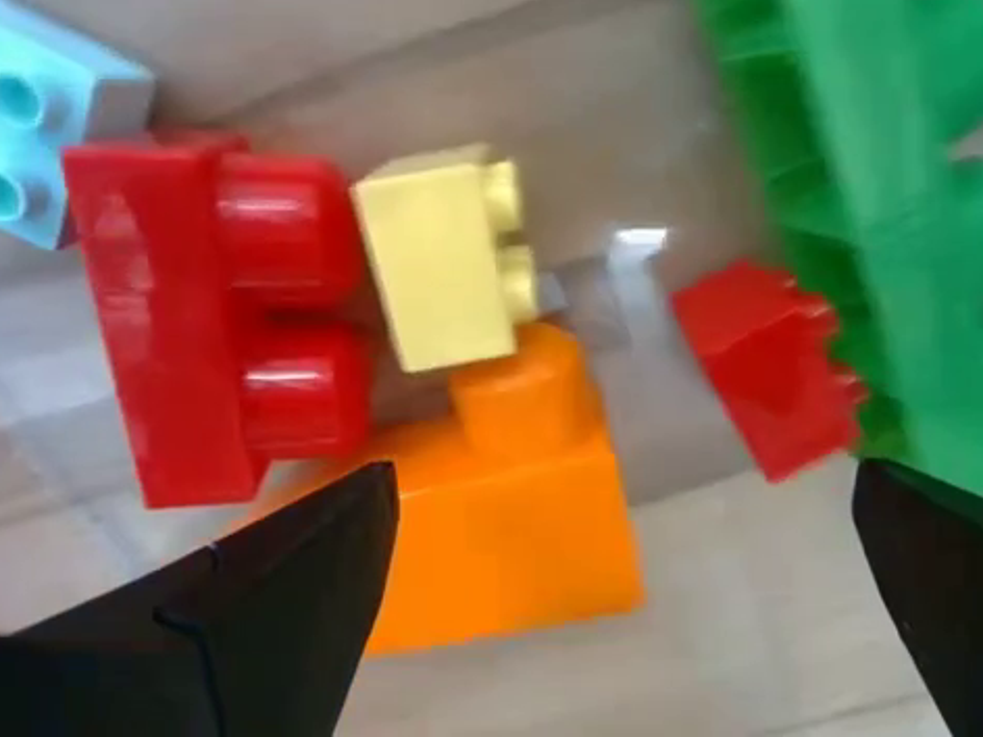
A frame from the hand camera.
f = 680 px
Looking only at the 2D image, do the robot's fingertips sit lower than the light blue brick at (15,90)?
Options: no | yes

yes

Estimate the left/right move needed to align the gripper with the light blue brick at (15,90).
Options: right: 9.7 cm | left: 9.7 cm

left: 9.7 cm

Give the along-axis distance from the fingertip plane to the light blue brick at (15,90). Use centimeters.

1.7 cm

